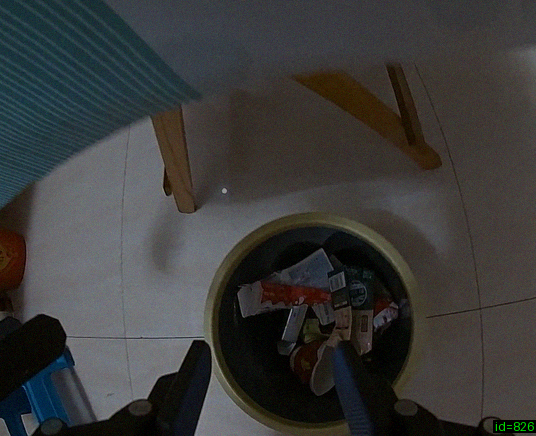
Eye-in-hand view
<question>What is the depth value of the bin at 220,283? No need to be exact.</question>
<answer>34 cm</answer>
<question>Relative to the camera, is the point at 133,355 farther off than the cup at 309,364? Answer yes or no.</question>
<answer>yes</answer>
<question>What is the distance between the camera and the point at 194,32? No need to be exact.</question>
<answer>7 cm</answer>
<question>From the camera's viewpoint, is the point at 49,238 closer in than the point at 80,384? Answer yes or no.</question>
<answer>no</answer>
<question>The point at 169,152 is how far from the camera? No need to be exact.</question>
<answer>40 cm</answer>
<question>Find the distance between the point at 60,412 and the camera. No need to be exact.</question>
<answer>59 cm</answer>
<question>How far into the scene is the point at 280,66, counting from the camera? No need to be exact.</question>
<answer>9 cm</answer>
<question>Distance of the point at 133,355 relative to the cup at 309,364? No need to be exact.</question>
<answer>48 cm</answer>
